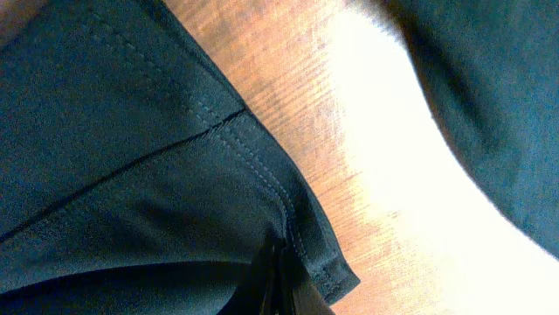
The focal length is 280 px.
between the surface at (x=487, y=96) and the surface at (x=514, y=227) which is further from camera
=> the surface at (x=514, y=227)
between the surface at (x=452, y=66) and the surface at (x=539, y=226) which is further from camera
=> the surface at (x=539, y=226)
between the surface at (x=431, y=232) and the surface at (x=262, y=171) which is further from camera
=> the surface at (x=431, y=232)
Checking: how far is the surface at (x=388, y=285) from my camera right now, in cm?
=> approximately 13.4 cm
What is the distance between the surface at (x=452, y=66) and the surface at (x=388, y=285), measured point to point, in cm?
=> approximately 10.5 cm
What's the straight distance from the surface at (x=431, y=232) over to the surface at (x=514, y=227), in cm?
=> approximately 3.6 cm
